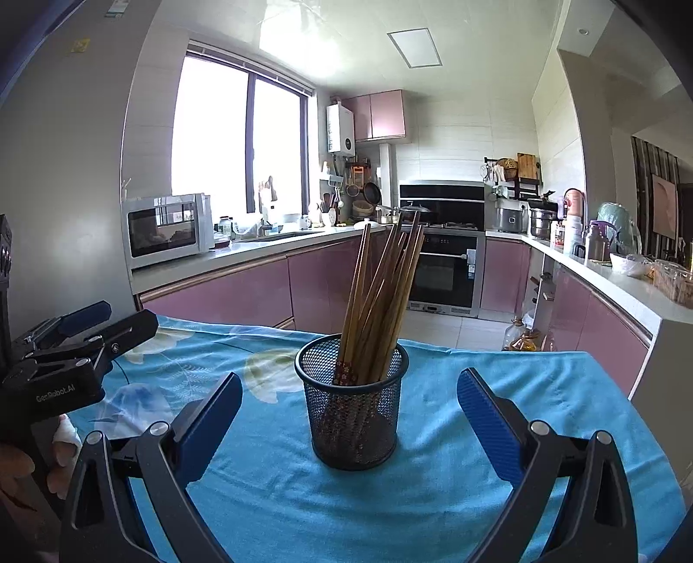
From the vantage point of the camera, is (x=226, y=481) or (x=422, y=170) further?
(x=422, y=170)

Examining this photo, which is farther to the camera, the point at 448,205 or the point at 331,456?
the point at 448,205

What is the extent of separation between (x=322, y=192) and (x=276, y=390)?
91.64 inches

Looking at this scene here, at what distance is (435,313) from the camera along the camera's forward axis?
239.5 cm

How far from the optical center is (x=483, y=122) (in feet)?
6.725

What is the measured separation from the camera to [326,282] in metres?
1.592

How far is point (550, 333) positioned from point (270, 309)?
1.336m

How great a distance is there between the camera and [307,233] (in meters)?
1.913

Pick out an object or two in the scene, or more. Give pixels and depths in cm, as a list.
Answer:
- blue floral tablecloth (440, 433): 23.2 cm

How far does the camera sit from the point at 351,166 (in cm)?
263.8

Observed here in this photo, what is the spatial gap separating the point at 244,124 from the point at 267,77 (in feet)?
1.701

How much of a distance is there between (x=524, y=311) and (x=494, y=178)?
138.8 centimetres

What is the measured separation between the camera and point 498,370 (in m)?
0.317

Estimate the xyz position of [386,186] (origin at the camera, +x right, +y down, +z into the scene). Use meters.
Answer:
(0.423, -1.243, 2.702)

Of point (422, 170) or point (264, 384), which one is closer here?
point (264, 384)

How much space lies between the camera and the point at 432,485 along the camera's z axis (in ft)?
0.569

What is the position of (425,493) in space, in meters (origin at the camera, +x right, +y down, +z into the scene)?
(0.063, 0.157, 0.168)

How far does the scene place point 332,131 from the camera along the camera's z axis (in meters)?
2.237
